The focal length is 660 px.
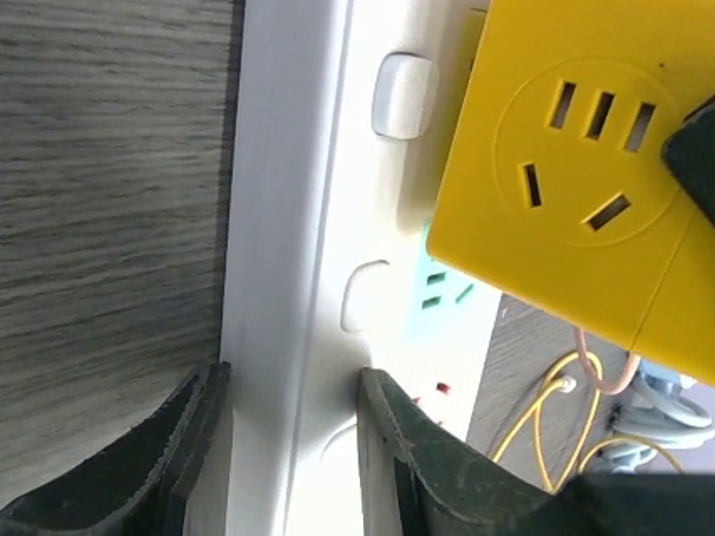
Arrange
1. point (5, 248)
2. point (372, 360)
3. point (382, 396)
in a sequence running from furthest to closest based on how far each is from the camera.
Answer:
point (372, 360) > point (382, 396) > point (5, 248)

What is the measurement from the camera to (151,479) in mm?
79

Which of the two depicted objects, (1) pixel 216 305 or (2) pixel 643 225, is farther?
(1) pixel 216 305

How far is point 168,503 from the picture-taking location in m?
0.073

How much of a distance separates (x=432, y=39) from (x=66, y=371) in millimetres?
88

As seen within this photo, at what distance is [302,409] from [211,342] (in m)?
0.024

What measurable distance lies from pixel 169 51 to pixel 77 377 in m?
0.059

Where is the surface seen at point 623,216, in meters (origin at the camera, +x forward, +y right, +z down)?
(0.108, 0.042, -0.008)

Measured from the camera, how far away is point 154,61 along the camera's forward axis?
0.105 metres

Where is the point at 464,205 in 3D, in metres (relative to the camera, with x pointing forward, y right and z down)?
(0.124, 0.019, -0.011)

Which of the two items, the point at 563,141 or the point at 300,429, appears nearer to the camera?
the point at 563,141

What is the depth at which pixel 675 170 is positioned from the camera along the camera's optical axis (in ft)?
0.324

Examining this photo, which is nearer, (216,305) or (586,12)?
(586,12)

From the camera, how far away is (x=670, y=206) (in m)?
0.104

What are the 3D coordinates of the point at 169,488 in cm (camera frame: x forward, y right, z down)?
(7.7, -2.3, 2.7)

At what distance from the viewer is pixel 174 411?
106mm

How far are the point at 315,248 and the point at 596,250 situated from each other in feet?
0.155

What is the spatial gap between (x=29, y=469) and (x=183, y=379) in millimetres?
34

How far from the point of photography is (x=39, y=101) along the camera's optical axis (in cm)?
9.3

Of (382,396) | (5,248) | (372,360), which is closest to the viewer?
(5,248)

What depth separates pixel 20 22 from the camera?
0.088 m

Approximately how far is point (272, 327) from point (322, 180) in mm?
32

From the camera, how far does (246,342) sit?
133mm
